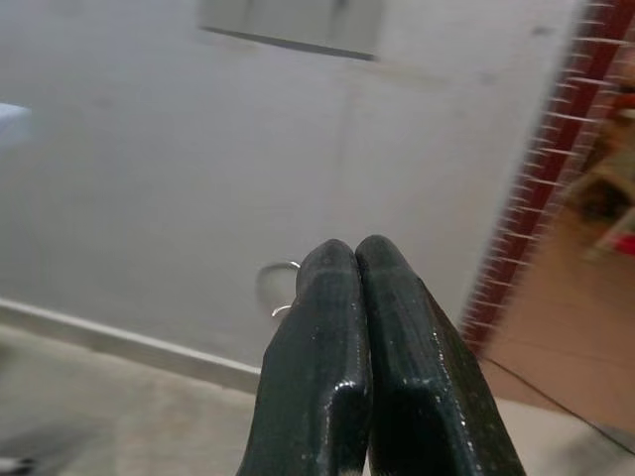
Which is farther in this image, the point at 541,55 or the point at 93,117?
the point at 93,117

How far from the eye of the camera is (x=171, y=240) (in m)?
0.861

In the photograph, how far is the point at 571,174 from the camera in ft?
2.183

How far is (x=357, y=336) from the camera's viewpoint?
6.1 cm

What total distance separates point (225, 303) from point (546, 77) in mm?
750

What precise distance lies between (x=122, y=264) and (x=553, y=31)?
3.045 ft

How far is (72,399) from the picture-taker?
91.5cm

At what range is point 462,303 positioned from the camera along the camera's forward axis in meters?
0.830

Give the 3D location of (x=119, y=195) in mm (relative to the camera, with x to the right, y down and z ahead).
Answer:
(-418, -83, 842)

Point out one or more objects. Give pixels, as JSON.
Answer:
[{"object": "thin silver key ring", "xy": [279, 289]}]

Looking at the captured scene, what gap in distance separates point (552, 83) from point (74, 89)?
2.875ft

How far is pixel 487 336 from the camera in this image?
807 millimetres

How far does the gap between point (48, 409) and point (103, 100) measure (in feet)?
2.248

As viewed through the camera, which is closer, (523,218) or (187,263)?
(523,218)

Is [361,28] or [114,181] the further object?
[114,181]

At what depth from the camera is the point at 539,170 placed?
2.165 feet

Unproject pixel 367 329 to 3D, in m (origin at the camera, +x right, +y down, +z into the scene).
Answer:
(0.008, 0.016, 0.066)

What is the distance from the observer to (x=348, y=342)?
5.9 centimetres
